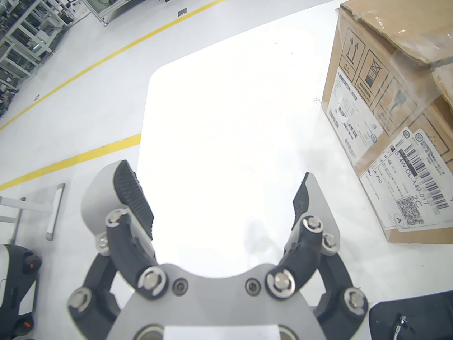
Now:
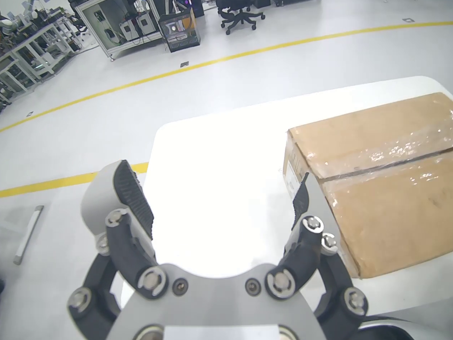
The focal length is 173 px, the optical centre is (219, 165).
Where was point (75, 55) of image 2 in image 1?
[69, 28]
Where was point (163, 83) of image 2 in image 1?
[162, 38]
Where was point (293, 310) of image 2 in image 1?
on the gripper
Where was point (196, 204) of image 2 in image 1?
[203, 158]
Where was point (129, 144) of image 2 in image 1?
[135, 111]
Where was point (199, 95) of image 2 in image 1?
[202, 45]
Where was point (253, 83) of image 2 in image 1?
[266, 20]
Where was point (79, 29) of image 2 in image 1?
[68, 0]
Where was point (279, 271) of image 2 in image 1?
on the gripper
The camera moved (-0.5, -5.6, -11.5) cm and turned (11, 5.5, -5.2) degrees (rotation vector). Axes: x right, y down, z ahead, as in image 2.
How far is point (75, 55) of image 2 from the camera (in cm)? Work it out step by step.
Match in image 1: (69, 28)
Lens distortion: too large to triangulate
Estimated depth ~ 375.8 cm
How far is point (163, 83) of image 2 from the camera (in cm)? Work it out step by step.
Match in image 1: (162, 38)
Lens distortion: too large to triangulate
Estimated depth ~ 208.5 cm
